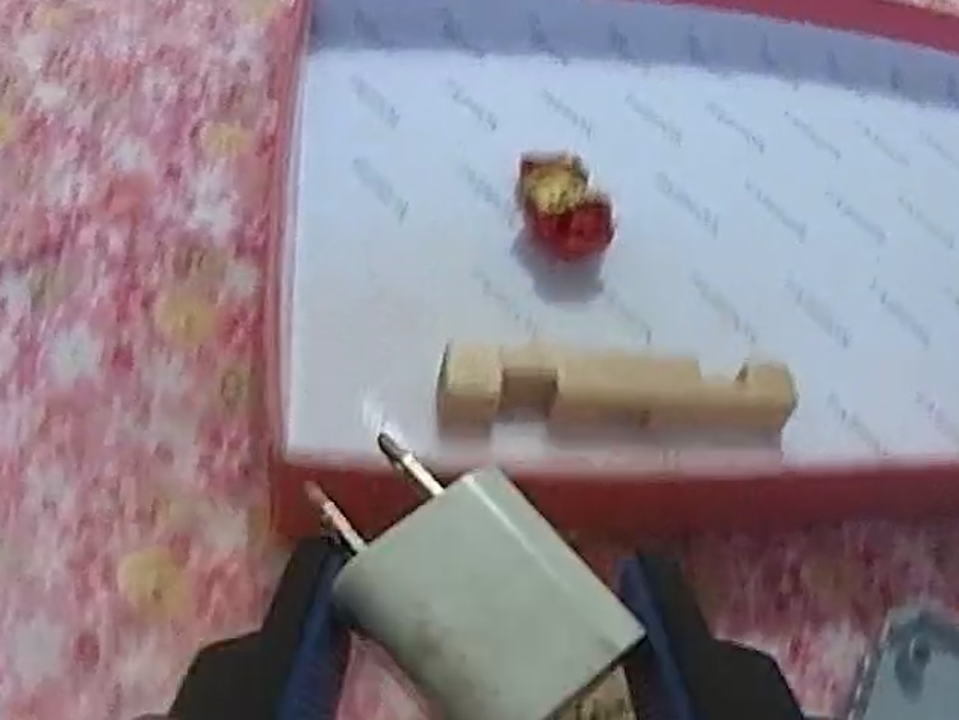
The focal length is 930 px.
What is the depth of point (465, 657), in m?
0.10
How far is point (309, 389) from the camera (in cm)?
18.8
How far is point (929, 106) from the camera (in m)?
0.30
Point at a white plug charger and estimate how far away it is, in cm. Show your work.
Location: (477, 602)
Edge pixels: (382, 650), (539, 513)
Apparent size = √((539 - 382)² + (650 - 513)²) = 208 px
True size ≈ 2.4 cm
Distance from the camera = focal length · true size / apparent size = 930 · 2.4 / 208 = 10.7 cm
